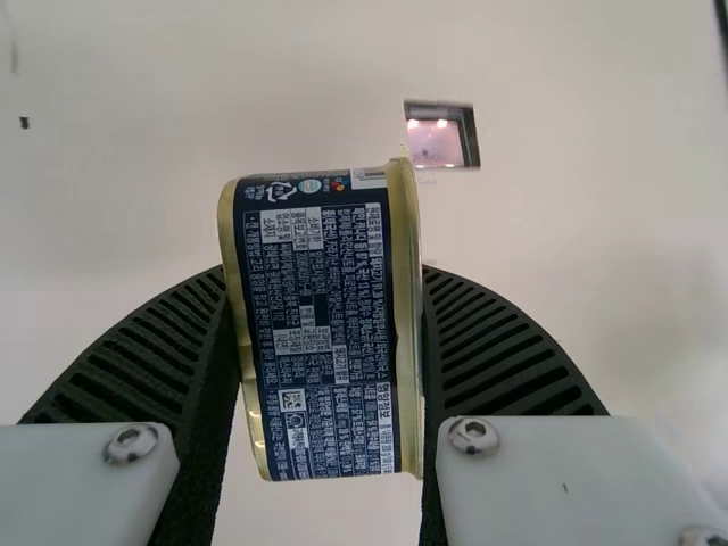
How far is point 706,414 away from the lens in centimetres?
42.7

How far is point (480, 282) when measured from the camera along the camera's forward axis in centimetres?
33.6

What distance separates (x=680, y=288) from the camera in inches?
16.87

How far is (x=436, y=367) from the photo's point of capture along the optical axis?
0.298ft

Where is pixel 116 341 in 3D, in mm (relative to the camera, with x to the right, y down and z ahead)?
(-52, 16, 93)

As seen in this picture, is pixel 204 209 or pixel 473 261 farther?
pixel 473 261

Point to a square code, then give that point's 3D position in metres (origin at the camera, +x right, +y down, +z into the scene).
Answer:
(291, 400), at (-0.019, 0.036, 0.118)

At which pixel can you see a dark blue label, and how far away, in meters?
[331,308], 0.112 meters

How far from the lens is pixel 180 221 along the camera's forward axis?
0.26 meters

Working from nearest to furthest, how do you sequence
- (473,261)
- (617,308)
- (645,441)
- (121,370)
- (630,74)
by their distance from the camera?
(645,441) < (121,370) < (473,261) < (617,308) < (630,74)

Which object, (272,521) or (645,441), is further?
(272,521)

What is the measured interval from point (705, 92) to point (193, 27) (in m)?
0.52

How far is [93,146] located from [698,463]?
21.93 inches

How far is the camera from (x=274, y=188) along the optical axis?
0.357 feet

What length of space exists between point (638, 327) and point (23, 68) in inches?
19.24

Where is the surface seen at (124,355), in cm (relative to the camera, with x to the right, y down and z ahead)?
(-5.0, 1.9, 9.2)

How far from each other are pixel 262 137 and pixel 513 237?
0.21 m

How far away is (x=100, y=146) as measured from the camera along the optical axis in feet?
0.80

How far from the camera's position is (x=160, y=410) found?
0.08 meters
